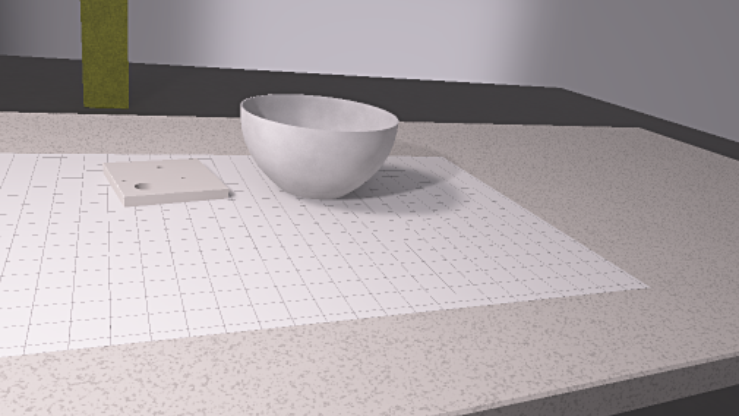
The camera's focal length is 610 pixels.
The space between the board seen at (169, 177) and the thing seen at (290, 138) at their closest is 1.5 in.
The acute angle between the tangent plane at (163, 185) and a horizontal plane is 1°.
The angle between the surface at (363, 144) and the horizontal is 85°.
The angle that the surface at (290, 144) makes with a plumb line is 8°.
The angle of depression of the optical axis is 20°.
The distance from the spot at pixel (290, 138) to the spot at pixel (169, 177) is 5.1 in.
